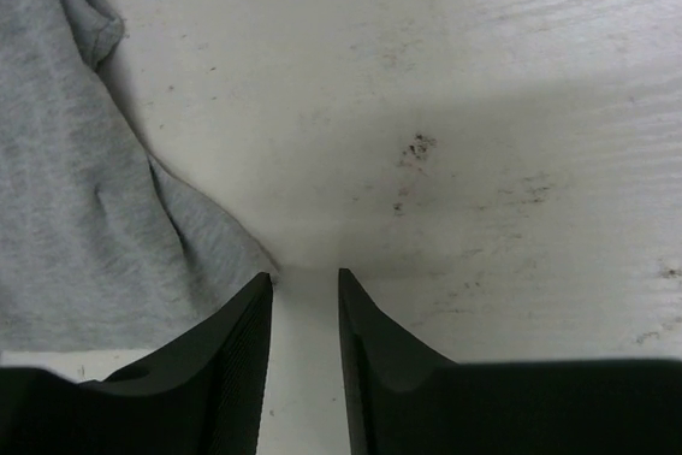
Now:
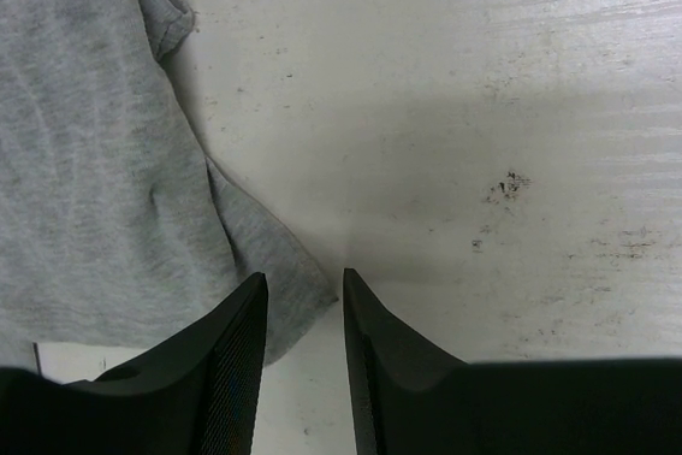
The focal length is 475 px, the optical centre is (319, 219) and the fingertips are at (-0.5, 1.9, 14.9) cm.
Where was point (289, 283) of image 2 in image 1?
[236, 266]
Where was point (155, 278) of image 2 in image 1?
[111, 275]
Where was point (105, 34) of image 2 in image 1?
[35, 45]
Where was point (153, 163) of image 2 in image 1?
[93, 162]
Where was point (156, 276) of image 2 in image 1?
[112, 273]
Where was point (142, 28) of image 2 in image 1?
[69, 36]
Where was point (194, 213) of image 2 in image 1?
[138, 208]
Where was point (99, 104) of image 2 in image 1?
[39, 113]
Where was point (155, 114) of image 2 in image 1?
[90, 116]
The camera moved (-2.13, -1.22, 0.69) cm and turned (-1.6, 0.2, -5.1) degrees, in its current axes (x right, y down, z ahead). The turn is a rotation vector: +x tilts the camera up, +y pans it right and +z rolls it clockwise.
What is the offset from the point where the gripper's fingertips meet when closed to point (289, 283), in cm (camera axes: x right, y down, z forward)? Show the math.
Same point in image 1: (236, 266)
Lens distortion: small
With the camera's turn undone = (236, 266) rotated by (1.6, -0.2, 5.1) degrees = (231, 245)
Parallax in x = 231 - 289 = -58 px
Pixels from centre = 231 - 319 = -88 px
Depth = (focal length * move right - pixels from centre * move ahead) / parallax = (475 * (-2.13) - (-88) * 0.69) / (-58) = (-1011.75 - (-60.72)) / (-58) = -951.03 / (-58) = 16.4 cm
Right of the camera = (x - centre x) * depth / focal length = (289 - 319) * 16.4 / 475 = -1.0 cm
Down from the camera = (y - centre y) * depth / focal length = (283 - 219) * 16.4 / 475 = 2.2 cm
From the fingertips = (right, down, depth) - fingertips = (-1.0, 2.2, 16.4) - (-0.5, 1.9, 14.9) = (-0.5, 0.3, 1.5) cm
Between the fingers? maybe
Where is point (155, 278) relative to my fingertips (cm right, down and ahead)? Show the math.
Same point in image 1: (111, 275)
Lens distortion: small
With the camera's turn undone = (111, 275) rotated by (1.6, -0.2, 5.1) degrees = (106, 243)
Parallax in x = 106 - 155 = -49 px
Pixels from centre = 106 - 319 = -213 px
Depth = (focal length * move right - pixels from centre * move ahead) / parallax = (475 * (-2.13) - (-213) * 0.69) / (-49) = (-1011.75 - (-146.97)) / (-49) = -864.78 / (-49) = 17.6 cm
Right of the camera = (x - centre x) * depth / focal length = (155 - 319) * 17.6 / 475 = -6.1 cm
Down from the camera = (y - centre y) * depth / focal length = (278 - 219) * 17.6 / 475 = 2.2 cm
From the fingertips = (right, down, depth) - fingertips = (-6.1, 2.2, 17.6) - (-0.5, 1.9, 14.9) = (-5.6, 0.3, 2.7) cm
Between the fingers? no
